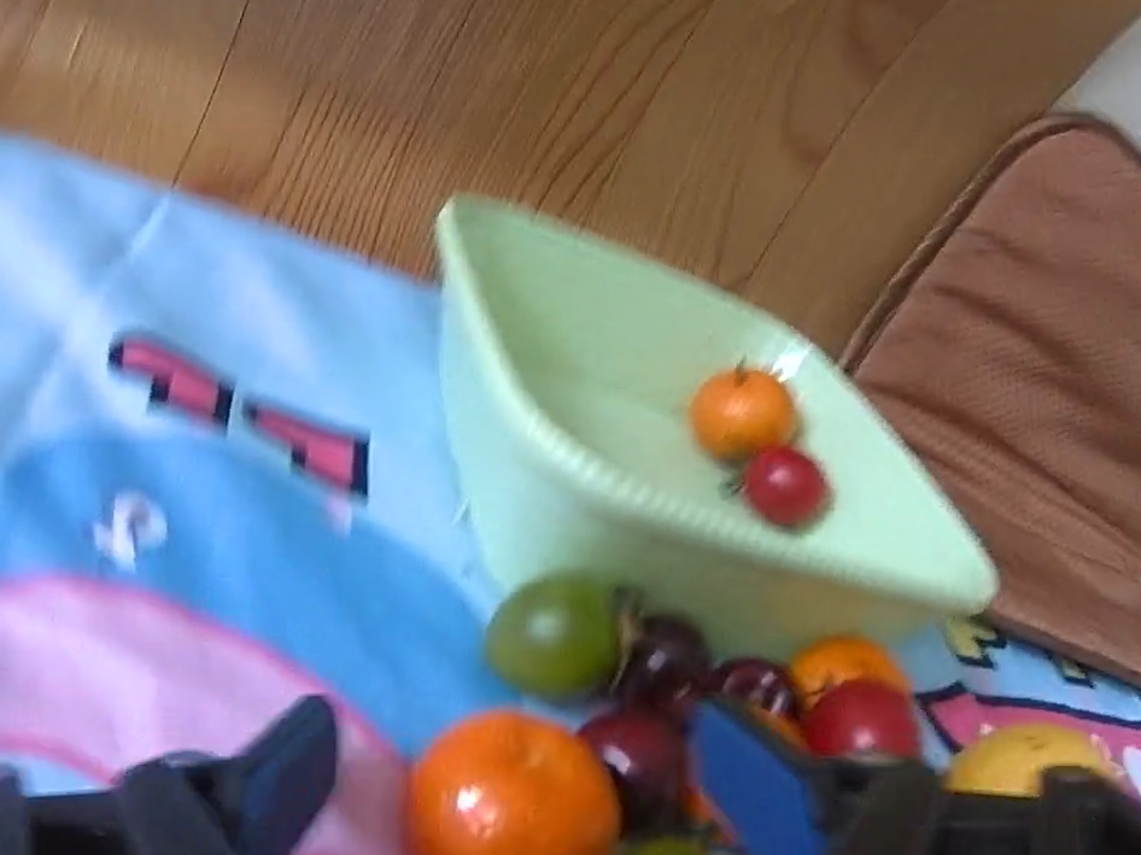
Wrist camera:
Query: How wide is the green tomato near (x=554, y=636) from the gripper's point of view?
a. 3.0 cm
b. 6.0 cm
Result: a
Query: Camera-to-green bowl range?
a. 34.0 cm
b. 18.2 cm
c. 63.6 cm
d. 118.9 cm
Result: a
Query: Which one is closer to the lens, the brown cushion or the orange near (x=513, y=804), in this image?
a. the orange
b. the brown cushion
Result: a
